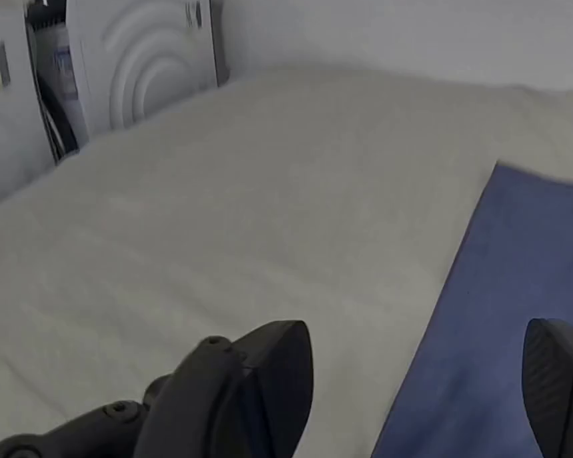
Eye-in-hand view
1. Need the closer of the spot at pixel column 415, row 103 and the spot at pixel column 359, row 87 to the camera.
the spot at pixel column 415, row 103
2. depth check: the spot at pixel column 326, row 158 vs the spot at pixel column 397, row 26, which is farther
the spot at pixel column 397, row 26
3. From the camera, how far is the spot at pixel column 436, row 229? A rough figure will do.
38 centimetres
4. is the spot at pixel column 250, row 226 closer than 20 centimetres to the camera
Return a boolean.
false
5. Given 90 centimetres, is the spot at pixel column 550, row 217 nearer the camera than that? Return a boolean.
true
